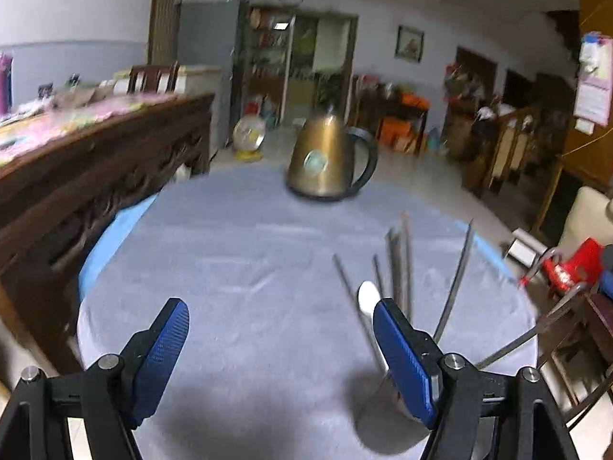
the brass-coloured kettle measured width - 20 cm.
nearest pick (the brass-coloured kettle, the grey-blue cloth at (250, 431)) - The grey-blue cloth.
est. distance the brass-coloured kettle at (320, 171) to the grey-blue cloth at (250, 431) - 54 cm.
